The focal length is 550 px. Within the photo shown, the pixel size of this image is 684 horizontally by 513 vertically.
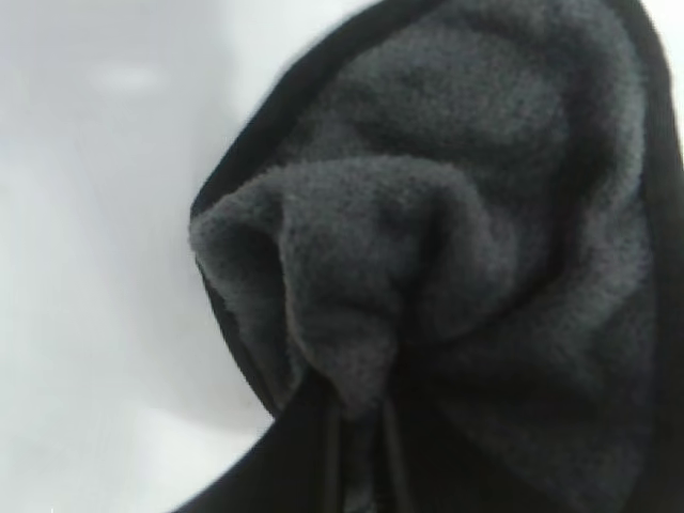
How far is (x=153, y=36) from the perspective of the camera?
0.459ft

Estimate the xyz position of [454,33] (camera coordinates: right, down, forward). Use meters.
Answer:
(0.026, -0.050, 0.130)

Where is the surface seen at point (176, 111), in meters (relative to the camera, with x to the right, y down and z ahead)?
(-0.043, -0.034, 0.142)

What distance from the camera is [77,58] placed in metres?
0.143

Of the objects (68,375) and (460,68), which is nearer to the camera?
(460,68)

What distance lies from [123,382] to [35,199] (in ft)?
0.181

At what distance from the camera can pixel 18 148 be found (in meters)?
0.147

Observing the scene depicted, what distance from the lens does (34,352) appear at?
0.154 meters

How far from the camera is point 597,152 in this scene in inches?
4.97

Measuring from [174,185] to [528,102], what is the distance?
91mm

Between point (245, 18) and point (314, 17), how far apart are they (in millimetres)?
17

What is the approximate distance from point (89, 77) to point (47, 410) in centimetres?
9.3

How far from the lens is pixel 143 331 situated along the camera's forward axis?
15.2 cm

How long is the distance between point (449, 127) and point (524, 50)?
0.025m

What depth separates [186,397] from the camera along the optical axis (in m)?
0.153

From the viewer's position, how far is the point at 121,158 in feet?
0.477

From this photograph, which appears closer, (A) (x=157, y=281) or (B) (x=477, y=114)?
(B) (x=477, y=114)

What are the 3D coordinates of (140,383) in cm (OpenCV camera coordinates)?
(-5.7, 3.9, 15.4)

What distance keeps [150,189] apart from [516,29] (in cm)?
9.9

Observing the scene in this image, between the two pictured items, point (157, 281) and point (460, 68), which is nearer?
point (460, 68)

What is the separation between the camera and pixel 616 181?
0.125 m
